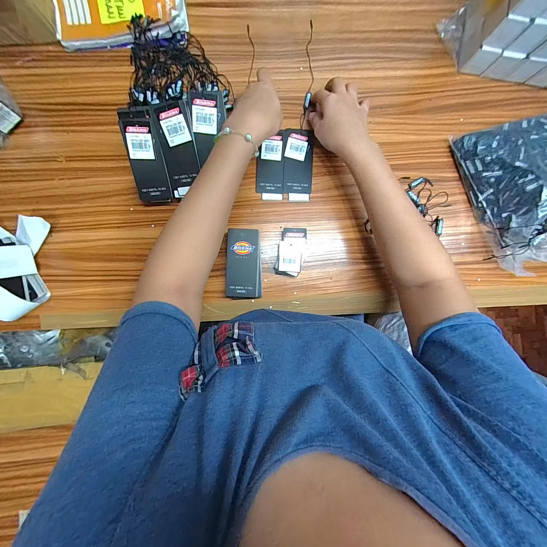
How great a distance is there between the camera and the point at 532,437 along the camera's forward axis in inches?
5.93

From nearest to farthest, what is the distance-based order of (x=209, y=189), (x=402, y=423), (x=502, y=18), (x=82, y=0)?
1. (x=402, y=423)
2. (x=209, y=189)
3. (x=502, y=18)
4. (x=82, y=0)

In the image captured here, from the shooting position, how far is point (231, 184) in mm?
279

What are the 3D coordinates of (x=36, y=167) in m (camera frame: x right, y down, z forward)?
(-0.397, -0.178, 0.391)

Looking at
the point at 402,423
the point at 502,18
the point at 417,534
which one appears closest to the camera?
the point at 417,534

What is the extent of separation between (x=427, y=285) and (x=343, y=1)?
49.7 cm

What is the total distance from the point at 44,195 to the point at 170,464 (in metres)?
0.49

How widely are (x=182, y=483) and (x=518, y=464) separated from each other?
0.19 metres

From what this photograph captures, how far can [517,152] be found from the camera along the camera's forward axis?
0.37 meters

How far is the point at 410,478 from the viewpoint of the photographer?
0.444 ft

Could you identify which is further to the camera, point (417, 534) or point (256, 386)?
point (256, 386)

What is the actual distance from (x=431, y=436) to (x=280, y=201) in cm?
35.2

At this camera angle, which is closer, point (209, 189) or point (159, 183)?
point (209, 189)

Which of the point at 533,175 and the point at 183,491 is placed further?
the point at 533,175

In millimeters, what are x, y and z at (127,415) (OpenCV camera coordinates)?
(-99, 96, 158)

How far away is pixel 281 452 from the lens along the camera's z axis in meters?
0.15

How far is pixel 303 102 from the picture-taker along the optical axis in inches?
15.86

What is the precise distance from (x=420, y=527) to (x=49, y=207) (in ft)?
1.94

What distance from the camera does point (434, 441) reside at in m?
0.16

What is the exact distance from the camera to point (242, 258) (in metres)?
0.37

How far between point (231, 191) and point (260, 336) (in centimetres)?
17.5

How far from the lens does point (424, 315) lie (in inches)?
10.82

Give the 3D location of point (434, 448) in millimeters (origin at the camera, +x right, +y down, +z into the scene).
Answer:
(105, 115, 153)
